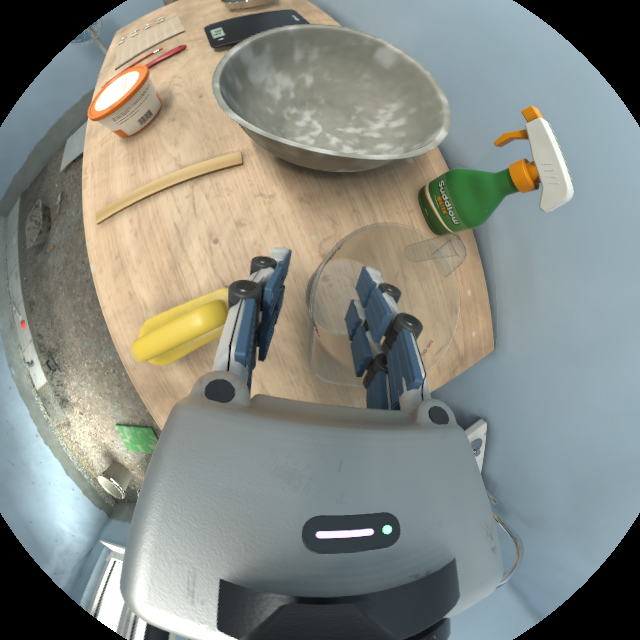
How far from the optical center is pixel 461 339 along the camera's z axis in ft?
1.08

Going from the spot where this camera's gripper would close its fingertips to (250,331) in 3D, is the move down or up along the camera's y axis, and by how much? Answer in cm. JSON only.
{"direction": "down", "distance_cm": 1.7}

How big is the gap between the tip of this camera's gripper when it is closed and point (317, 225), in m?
0.16

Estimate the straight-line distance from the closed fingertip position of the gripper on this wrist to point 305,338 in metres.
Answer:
0.15

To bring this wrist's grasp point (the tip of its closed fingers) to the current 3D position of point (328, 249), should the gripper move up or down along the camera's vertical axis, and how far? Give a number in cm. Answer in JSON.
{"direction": "up", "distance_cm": 7.6}

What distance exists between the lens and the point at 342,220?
27.3cm

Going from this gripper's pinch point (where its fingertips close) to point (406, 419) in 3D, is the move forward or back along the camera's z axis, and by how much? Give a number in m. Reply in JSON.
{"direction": "back", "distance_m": 0.090}

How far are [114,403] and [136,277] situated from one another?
5.278ft

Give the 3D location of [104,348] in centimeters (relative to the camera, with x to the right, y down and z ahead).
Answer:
(-143.1, 18.9, 100.0)

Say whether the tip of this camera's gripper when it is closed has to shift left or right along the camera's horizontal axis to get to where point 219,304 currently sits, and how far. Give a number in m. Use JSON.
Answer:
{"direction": "left", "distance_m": 0.097}

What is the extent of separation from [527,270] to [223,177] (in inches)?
17.77

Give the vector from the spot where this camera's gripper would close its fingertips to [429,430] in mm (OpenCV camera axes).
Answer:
(29, 43, -98)

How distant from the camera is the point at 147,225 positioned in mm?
231

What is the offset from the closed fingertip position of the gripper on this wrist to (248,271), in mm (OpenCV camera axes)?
(-89, -47, 117)

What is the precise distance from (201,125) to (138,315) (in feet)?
0.98

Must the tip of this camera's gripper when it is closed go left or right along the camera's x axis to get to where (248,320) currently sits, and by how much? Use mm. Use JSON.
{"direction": "left", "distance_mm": 25}

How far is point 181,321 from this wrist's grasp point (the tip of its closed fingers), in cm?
13.6

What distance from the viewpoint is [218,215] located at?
248 mm

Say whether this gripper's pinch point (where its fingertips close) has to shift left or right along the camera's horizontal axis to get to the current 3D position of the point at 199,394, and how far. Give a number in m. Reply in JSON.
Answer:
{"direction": "left", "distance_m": 0.029}

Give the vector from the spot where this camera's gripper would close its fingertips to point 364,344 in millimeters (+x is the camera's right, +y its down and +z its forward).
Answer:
(25, 27, -21)
